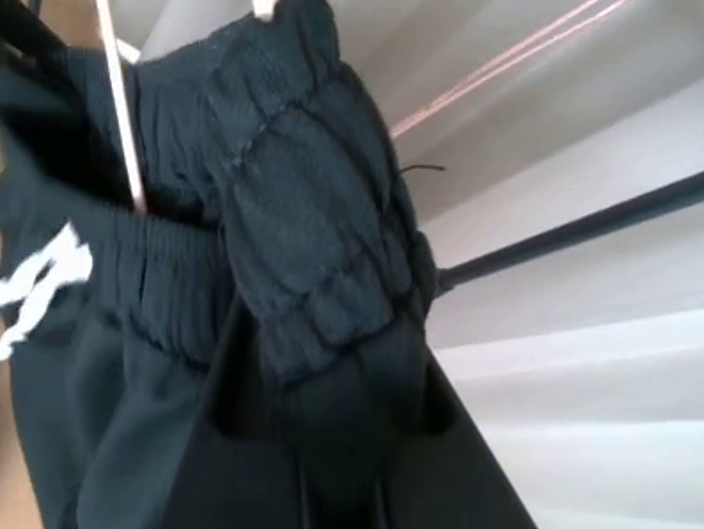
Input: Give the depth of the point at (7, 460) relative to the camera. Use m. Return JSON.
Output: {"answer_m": 1.044}
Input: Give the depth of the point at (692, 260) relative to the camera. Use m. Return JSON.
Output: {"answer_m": 0.756}
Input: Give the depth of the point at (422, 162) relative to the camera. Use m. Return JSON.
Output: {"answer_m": 0.990}
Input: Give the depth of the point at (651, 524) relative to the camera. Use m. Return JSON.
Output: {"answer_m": 1.039}
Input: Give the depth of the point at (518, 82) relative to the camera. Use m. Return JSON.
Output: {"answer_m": 0.806}
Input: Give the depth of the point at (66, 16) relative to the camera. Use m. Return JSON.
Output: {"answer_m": 1.351}
